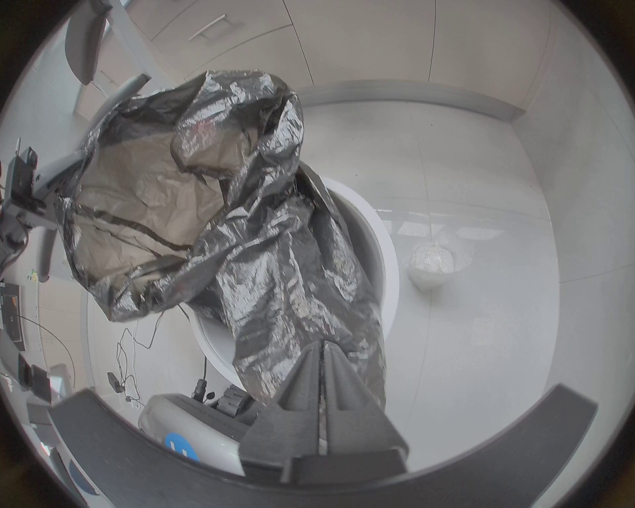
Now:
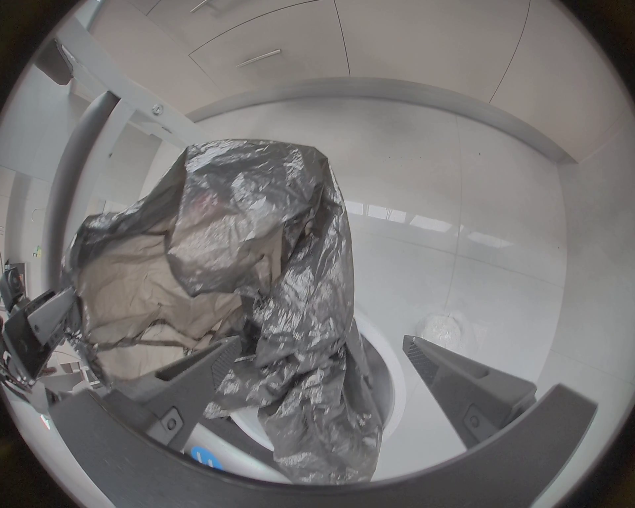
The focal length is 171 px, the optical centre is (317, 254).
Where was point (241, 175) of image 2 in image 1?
[235, 82]
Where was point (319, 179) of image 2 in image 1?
[280, 86]
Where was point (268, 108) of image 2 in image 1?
hidden
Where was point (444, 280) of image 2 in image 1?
[423, 223]
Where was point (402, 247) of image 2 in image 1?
[377, 201]
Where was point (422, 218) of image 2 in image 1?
[389, 176]
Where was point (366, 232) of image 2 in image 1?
hidden
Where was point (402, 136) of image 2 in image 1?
[362, 123]
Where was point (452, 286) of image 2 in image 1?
[433, 227]
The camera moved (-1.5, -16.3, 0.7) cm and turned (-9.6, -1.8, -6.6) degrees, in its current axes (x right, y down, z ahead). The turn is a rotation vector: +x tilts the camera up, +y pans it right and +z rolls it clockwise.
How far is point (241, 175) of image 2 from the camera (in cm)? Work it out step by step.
In image 1: (235, 82)
Lens distortion: too large to triangulate
Depth ≈ 9.0 cm
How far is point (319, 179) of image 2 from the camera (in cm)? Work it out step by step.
In image 1: (280, 86)
Lens distortion: too large to triangulate
Depth ≈ 9.9 cm
